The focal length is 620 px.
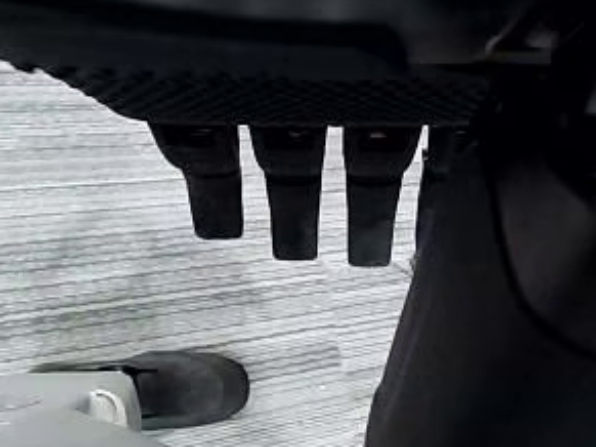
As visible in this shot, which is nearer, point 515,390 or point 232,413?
point 515,390

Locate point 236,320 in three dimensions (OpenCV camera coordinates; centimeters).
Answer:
(-5.4, 8.8, 56.1)

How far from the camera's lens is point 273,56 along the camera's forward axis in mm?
60

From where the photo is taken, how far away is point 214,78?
72 mm

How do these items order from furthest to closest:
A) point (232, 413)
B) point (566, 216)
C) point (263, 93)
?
point (232, 413) > point (263, 93) > point (566, 216)

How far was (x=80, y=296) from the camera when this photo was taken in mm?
535

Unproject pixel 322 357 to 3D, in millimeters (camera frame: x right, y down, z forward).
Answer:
(24, 126, 578)

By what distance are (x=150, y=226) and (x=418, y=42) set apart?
51.6 centimetres

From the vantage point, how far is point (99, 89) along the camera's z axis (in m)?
0.083

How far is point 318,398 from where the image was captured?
57.3 centimetres

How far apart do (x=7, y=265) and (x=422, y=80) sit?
52.7 centimetres

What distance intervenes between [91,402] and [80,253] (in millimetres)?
277

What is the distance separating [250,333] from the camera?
56.3 cm

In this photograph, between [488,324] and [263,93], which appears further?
[263,93]

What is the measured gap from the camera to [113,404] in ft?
0.961

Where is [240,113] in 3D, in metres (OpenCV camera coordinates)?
(-0.008, -0.016, 0.093)

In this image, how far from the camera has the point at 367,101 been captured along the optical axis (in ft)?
0.257

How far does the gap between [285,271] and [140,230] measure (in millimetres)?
133

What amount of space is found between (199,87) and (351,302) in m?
0.523

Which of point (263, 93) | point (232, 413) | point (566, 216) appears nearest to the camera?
point (566, 216)

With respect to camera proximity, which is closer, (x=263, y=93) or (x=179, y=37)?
(x=179, y=37)

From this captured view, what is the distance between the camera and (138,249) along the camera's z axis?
0.548 metres

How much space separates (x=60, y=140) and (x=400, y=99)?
0.518m
